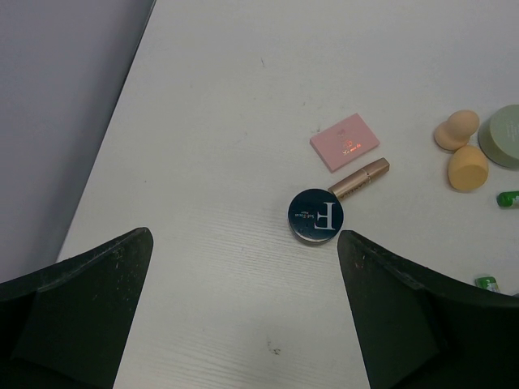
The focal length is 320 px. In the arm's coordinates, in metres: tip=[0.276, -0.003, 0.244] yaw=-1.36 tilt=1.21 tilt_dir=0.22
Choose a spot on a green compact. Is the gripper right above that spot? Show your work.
Green compact: pixel (498, 135)
Going straight down, the gripper lands at: (260, 278)
Offset right in the image ≈ 0.285 m
Offset up in the image ≈ 0.160 m
Image right, in the arm's axes = (cos(yaw), sin(yaw)) = (cos(-1.36), sin(-1.36)) = (0.209, -0.978)
Image up, in the arm's axes = (-sin(yaw), cos(yaw)) = (0.978, 0.209)
Move = offset right × image right + offset up × image up = 0.285 × (0.209, -0.978) + 0.160 × (0.978, 0.209) = (0.216, -0.245) m
Target = tip + move = (0.276, -0.003) + (0.216, -0.245) = (0.492, -0.248) m
Length of the move = √(0.216² + (-0.245)²) = 0.327 m
Lined up (within 0.02 m)? 0.327 ≥ 0.02, so no
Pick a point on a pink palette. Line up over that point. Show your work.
Pink palette: pixel (350, 138)
Going straight down, the gripper lands at: (260, 278)
Offset right in the image ≈ 0.117 m
Offset up in the image ≈ 0.172 m
Image right, in the arm's axes = (cos(yaw), sin(yaw)) = (cos(-1.36), sin(-1.36)) = (0.209, -0.978)
Image up, in the arm's axes = (-sin(yaw), cos(yaw)) = (0.978, 0.209)
Move = offset right × image right + offset up × image up = 0.117 × (0.209, -0.978) + 0.172 × (0.978, 0.209) = (0.193, -0.078) m
Target = tip + move = (0.276, -0.003) + (0.193, -0.078) = (0.469, -0.081) m
Length of the move = √(0.193² + (-0.078)²) = 0.208 m
Already lined up (within 0.02 m)? 0.208 ≥ 0.02, so no
